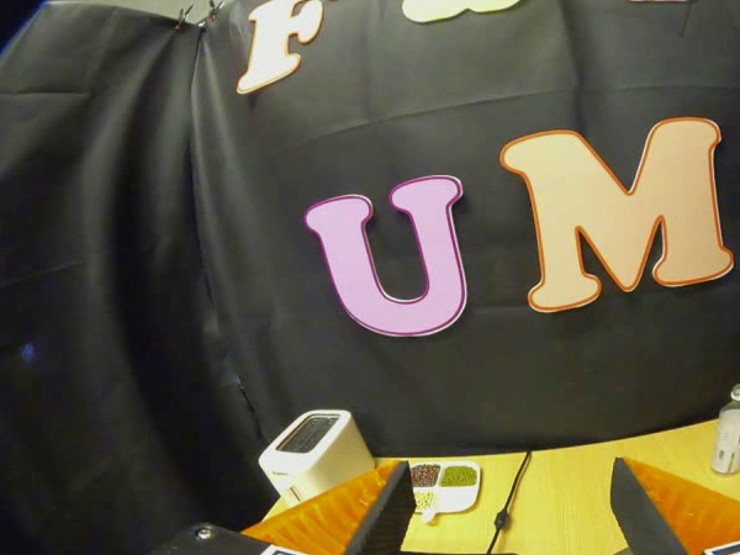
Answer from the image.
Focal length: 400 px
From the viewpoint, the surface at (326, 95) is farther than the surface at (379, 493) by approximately 54.0 cm.
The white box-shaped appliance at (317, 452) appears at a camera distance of 58.4 cm.
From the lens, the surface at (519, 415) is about 62.2 cm away.
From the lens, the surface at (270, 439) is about 85.4 cm away.
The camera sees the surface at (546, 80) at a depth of 49.1 cm.
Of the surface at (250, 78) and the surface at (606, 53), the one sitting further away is the surface at (250, 78).
